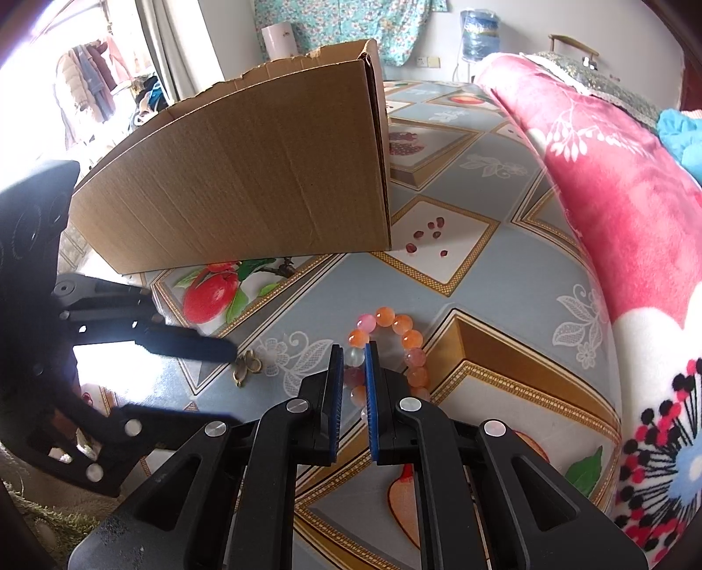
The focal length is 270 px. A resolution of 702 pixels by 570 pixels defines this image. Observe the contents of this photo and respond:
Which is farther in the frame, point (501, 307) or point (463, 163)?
point (463, 163)

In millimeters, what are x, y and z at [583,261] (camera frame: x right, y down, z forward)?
(142, -17, 126)

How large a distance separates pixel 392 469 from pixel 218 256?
0.575ft

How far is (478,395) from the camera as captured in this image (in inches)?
4.07

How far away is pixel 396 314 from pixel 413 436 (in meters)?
0.075

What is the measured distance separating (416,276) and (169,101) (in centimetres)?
201.9

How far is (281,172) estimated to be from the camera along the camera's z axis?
0.386ft

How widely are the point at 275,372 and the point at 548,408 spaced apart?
0.134 m

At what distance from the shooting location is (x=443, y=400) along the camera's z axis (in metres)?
0.107

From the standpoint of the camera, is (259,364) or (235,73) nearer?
(259,364)

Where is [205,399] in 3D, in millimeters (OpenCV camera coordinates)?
(-87, 63, 126)

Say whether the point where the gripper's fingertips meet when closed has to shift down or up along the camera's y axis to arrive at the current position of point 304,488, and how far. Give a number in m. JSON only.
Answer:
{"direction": "down", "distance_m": 0.053}

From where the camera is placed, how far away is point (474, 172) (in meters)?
0.194

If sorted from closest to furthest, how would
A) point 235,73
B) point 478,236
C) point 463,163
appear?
point 478,236
point 463,163
point 235,73

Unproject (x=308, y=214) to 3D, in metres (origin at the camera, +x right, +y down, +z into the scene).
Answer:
(-0.027, -0.040, 0.142)

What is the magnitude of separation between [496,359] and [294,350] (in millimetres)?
101

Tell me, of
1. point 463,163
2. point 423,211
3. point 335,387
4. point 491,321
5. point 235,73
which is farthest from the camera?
point 235,73

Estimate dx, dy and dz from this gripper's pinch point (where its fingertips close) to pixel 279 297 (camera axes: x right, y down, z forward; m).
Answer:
(-0.049, -0.031, 0.030)

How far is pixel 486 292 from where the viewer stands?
0.430ft

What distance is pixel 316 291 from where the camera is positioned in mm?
156

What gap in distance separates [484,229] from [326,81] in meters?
0.126

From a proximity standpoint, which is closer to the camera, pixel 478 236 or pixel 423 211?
pixel 478 236

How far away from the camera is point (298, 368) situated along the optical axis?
0.131 metres

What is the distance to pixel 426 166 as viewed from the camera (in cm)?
21.1

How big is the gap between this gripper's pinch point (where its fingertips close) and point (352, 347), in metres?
0.009

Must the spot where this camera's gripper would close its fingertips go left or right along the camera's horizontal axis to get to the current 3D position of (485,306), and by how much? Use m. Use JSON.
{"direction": "right", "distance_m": 0.063}

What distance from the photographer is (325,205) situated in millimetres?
135
